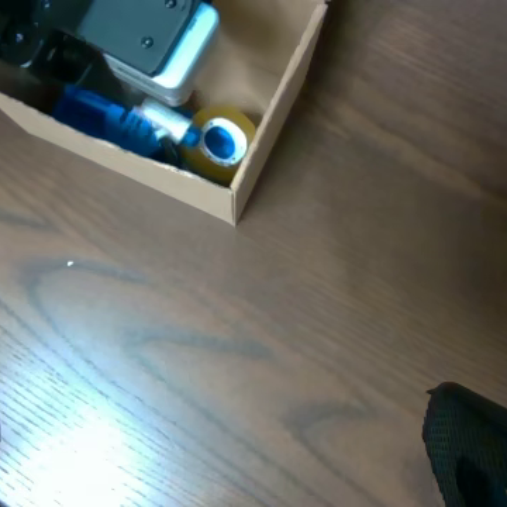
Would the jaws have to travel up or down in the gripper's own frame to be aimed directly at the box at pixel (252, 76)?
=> Move the gripper up.
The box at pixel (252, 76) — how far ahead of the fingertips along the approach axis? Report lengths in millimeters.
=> Approx. 329 mm.
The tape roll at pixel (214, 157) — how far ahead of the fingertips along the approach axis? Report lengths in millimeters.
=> Approx. 261 mm.
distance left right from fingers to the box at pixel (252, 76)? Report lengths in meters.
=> For the box at pixel (252, 76): 0.036 m right.
